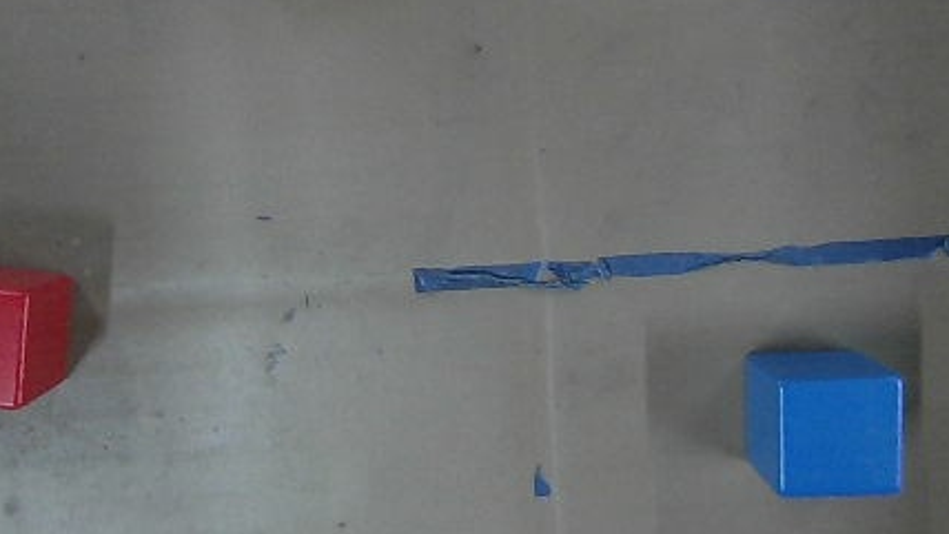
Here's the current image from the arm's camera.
How wide must the gripper open to fit around the blue block at (x=821, y=408) in m?
=> 0.063m
What's the camera's distance to the blue block at (x=821, y=408) in m?
=> 0.404m
